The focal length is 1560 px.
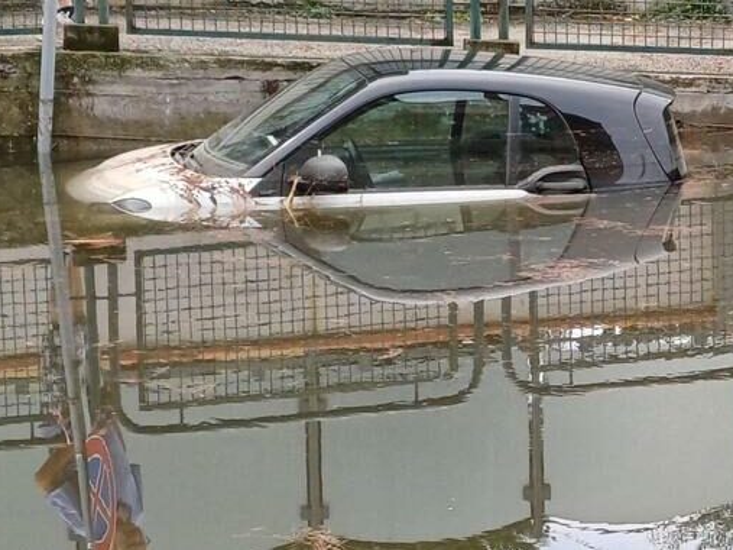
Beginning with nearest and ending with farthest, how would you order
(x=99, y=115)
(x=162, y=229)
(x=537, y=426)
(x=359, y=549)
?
(x=359, y=549) < (x=537, y=426) < (x=162, y=229) < (x=99, y=115)

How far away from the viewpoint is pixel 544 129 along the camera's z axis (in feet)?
31.3

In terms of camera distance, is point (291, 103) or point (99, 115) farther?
point (99, 115)

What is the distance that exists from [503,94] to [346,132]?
101cm

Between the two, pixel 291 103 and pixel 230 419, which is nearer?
pixel 230 419

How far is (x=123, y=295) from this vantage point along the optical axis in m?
7.64

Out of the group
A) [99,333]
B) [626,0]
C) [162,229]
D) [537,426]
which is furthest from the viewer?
[626,0]

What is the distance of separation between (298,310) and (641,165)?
11.4ft

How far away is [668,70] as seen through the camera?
13930mm

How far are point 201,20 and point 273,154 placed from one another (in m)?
4.92

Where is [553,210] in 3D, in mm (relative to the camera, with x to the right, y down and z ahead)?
(1127, -389, 9420)

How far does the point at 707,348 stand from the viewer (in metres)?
6.87

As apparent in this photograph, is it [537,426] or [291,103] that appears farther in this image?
[291,103]

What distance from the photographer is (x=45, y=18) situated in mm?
10542

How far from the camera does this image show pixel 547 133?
31.4 ft

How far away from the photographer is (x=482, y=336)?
691 cm

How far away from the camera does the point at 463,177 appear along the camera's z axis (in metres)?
9.63

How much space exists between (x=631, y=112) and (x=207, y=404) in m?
4.49

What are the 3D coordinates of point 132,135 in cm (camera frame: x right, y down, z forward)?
(-193, -115, 1295)

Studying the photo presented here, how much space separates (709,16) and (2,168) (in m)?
6.78

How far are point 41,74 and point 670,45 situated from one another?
609 centimetres

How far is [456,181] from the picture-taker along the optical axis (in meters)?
9.60

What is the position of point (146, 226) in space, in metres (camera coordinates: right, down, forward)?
(-1.27, -0.28, 9.13)
